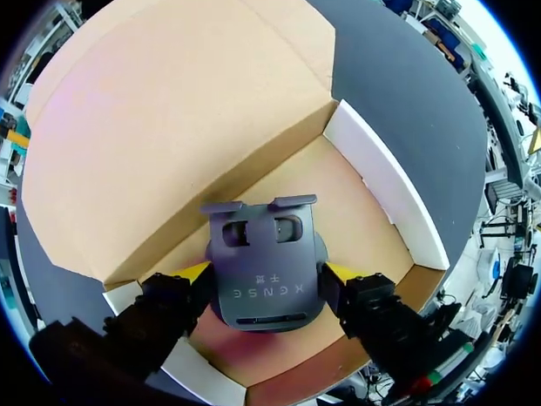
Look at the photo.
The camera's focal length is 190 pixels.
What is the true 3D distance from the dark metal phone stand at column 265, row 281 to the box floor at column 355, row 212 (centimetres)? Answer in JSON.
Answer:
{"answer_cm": 7.5}
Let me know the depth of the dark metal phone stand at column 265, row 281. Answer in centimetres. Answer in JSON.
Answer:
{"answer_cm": 9.3}
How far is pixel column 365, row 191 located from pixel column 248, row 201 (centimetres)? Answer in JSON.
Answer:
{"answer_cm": 8.2}
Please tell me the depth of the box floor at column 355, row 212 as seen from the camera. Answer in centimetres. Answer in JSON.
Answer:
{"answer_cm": 11.7}
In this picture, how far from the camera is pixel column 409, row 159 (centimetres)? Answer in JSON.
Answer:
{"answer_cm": 12.7}
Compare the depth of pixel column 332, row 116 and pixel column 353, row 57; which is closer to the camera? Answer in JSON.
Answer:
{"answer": "pixel column 332, row 116"}
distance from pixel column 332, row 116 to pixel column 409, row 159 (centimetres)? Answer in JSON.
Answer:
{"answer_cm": 8.9}
